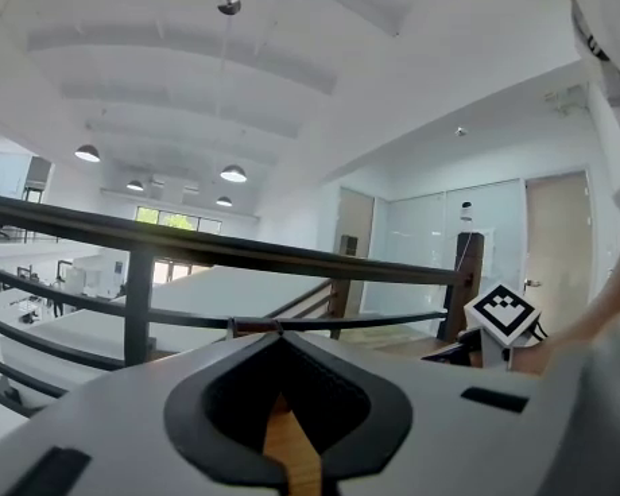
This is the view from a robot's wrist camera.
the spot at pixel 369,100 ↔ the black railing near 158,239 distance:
8.8 feet.
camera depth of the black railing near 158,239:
1.3 feet.
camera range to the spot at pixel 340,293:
8.3 feet.
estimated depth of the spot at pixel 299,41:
6.7 feet.
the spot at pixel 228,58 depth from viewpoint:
7.1 feet.
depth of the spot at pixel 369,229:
13.9 feet.
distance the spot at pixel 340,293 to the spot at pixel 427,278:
5.5 feet.
